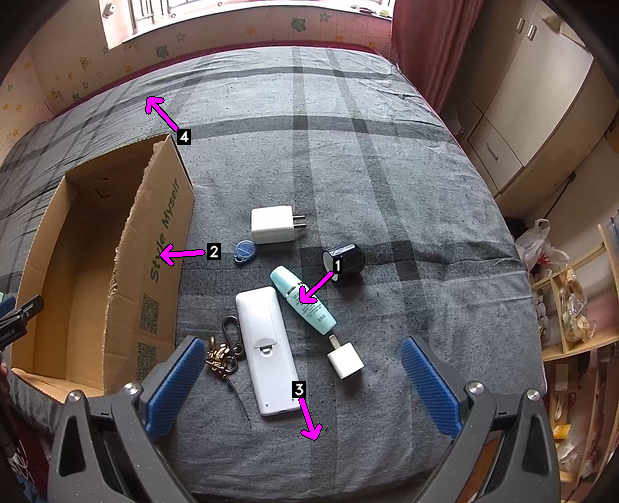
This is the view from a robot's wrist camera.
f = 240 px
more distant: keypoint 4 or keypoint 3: keypoint 4
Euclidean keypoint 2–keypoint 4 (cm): 61.9
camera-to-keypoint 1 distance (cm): 24.1
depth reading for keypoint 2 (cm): 21.7
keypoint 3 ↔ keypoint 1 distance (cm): 14.7
